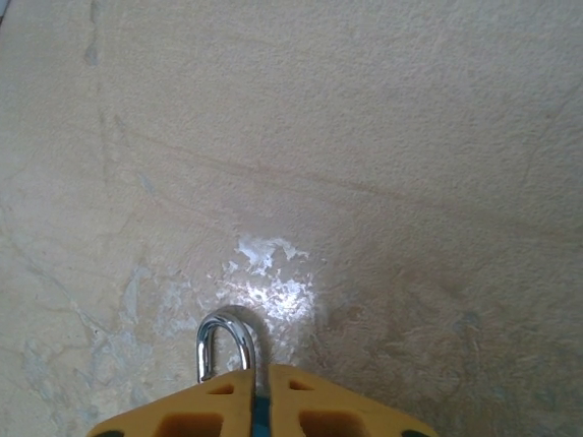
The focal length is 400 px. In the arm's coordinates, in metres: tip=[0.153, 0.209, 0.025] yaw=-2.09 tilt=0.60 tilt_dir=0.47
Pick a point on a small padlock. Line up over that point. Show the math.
Small padlock: pixel (229, 334)
Going straight down, the gripper lands at: (293, 371)
Gap right in the image ≈ -0.020 m
Gap up in the image ≈ 0.006 m
Image right, in the arm's axes = (cos(yaw), sin(yaw)) = (cos(-2.09), sin(-2.09)) = (-0.496, -0.868)
Image up, in the arm's axes = (-sin(yaw), cos(yaw)) = (0.868, -0.496)
Move = gap right × image right + gap up × image up = -0.020 × (-0.496, -0.868) + 0.006 × (0.868, -0.496) = (0.015, 0.014) m
Goal = tip + move = (0.153, 0.209) + (0.015, 0.014) = (0.168, 0.223) m
Length of the move = √(0.015² + 0.014²) = 0.021 m
Lined up already (within 0.02 m)? 0.021 ≥ 0.02, so no
